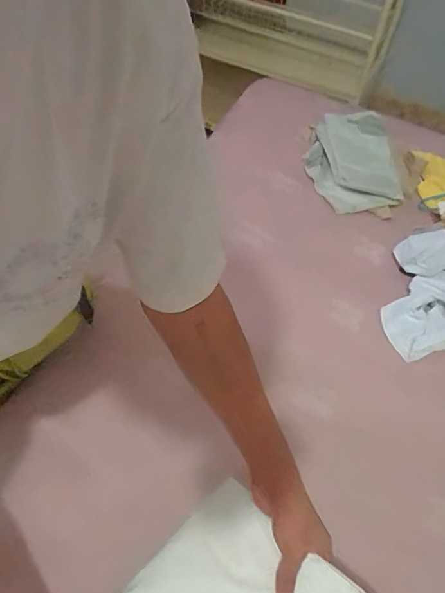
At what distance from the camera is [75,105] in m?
0.25

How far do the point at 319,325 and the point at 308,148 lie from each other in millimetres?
457

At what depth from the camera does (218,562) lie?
477 millimetres

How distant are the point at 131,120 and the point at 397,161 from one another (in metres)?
0.94

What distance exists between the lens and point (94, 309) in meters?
0.72

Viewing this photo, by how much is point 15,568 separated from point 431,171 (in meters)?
1.08

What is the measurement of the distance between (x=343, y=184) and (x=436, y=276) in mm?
288

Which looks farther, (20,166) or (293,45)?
(293,45)

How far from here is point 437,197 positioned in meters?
1.02

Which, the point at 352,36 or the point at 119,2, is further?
the point at 352,36

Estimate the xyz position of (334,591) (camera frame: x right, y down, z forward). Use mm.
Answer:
(111, 294, 450)

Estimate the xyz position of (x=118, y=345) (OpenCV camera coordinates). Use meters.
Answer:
(-0.165, 0.077, 0.716)

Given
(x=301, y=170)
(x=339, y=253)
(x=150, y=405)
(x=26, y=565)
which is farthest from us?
(x=301, y=170)

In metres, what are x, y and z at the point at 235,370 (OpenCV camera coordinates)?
(0.012, 0.072, 0.443)

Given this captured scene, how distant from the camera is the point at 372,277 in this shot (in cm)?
89.3

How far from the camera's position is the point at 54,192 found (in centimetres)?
27.2

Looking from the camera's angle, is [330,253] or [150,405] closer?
[150,405]

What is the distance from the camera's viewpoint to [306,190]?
1022mm

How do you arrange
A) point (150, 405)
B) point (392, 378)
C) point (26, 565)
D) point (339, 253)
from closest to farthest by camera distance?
point (26, 565) < point (150, 405) < point (392, 378) < point (339, 253)

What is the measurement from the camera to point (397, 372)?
791 mm

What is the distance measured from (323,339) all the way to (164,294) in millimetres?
513

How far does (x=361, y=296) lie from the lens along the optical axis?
866mm

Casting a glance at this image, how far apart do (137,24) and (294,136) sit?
2.965 feet
